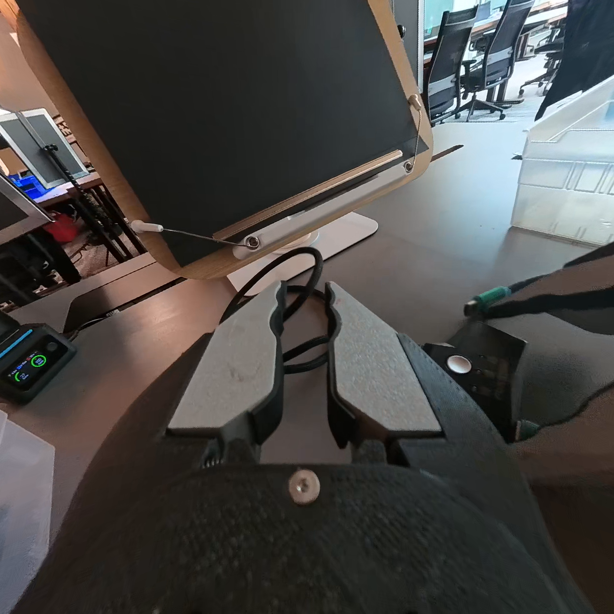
For this image, determine the depth of the spot at pixel 561,197. Reply in plain English. Answer: The spot at pixel 561,197 sits about 10.1 in away.
Looking at this photo, what's the depth of the spot at pixel 14,261? Reply in plain English. Answer: 57.5 in.
Need depth of the spot at pixel 319,128 from the camera. Reply in plain English. Answer: Roughly 9.7 in.
Under 2 in from the camera, the spot at pixel 197,343? Write 1 for yes and 0 for no. Answer: 0
Tell me which of the spot at pixel 83,16 and the spot at pixel 353,34 sits nearer to the lens. Reply in plain English. Answer: The spot at pixel 83,16 is closer.
